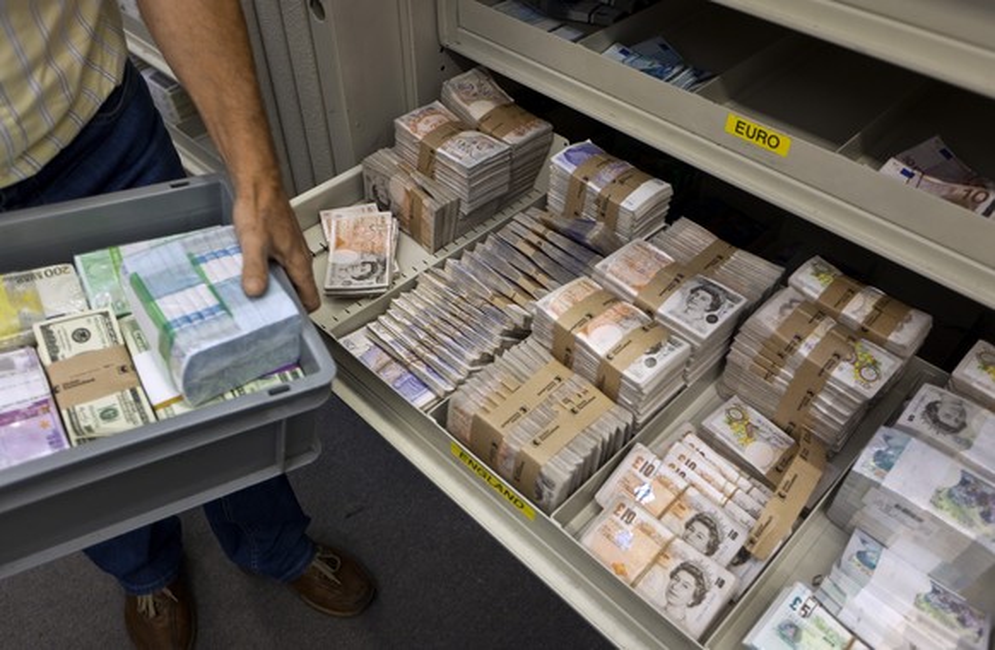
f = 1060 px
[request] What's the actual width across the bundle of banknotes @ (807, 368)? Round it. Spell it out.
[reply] thirteen centimetres
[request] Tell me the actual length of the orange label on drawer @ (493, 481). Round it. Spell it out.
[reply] nine centimetres
